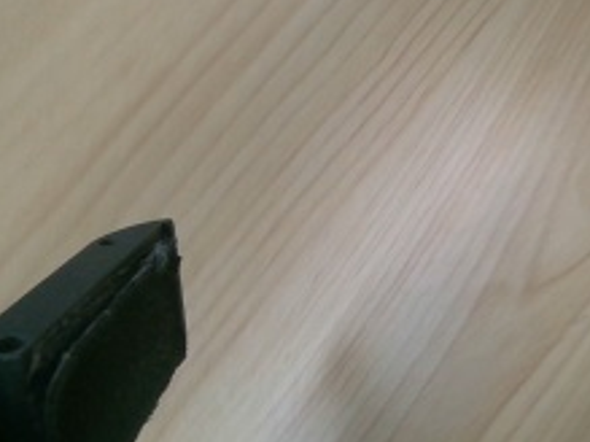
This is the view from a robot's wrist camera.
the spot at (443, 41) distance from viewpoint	22.2 cm
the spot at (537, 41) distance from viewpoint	21.6 cm
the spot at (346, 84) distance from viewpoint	22.6 cm
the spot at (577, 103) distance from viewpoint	20.8 cm
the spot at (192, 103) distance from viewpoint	23.6 cm
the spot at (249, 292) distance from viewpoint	21.7 cm
